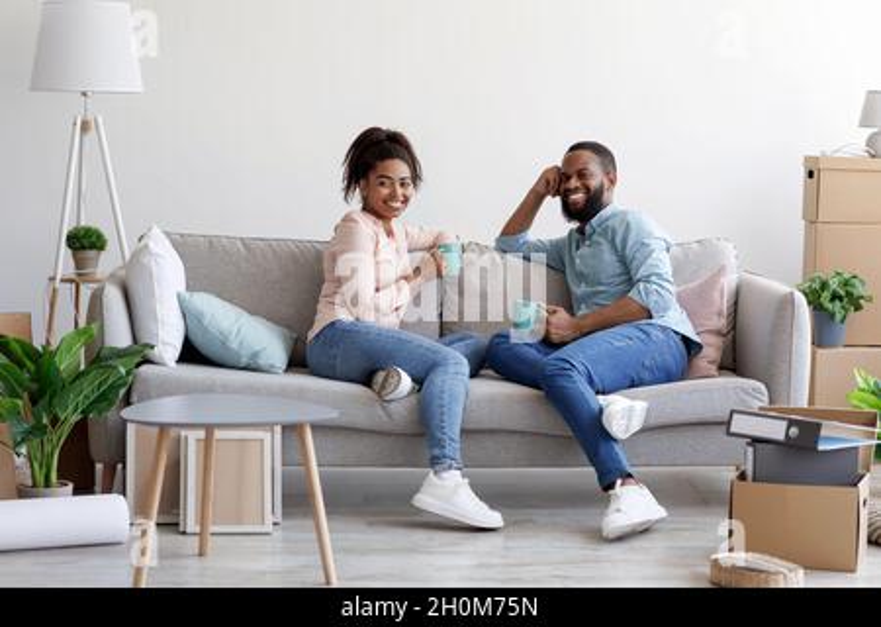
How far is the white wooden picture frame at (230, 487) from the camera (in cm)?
453.9
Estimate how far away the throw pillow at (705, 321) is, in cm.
508.6
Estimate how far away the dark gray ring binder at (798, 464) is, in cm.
419.9
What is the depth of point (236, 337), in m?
4.906
